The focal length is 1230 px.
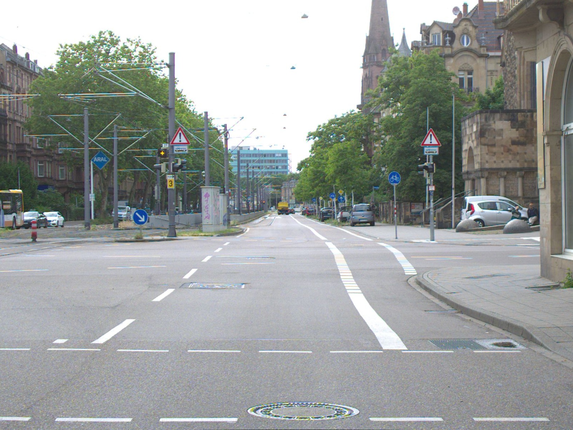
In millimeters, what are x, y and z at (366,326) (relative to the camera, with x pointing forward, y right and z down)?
(15188, 990, 1376)

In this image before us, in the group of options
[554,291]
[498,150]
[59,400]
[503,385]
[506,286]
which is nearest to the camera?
[59,400]

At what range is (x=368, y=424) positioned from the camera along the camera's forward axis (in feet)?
26.7

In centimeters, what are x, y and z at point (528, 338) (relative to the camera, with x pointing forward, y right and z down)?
(1387, 273, 138)

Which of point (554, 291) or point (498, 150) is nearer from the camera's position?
point (554, 291)

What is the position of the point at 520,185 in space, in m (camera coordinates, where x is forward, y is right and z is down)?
(72.20, 13.79, -1.72)

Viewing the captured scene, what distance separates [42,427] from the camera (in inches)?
316

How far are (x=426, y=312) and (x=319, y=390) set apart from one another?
841cm

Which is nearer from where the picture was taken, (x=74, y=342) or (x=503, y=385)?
(x=503, y=385)

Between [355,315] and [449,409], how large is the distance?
27.5 feet

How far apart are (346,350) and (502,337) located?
2.29 m

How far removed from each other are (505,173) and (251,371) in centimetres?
6289

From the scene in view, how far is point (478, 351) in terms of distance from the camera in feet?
40.6

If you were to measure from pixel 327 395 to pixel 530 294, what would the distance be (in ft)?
33.6

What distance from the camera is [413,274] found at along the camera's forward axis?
26.1 metres

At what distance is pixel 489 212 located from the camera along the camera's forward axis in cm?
6394

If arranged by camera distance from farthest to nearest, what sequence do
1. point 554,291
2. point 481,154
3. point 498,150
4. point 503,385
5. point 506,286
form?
point 481,154 > point 498,150 > point 506,286 > point 554,291 > point 503,385

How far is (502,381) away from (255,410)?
2.56 m

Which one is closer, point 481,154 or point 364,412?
point 364,412

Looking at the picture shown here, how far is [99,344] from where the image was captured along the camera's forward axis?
13.0m

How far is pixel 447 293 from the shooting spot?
20705 millimetres

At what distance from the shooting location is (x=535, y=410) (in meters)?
8.79

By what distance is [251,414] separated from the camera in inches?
338
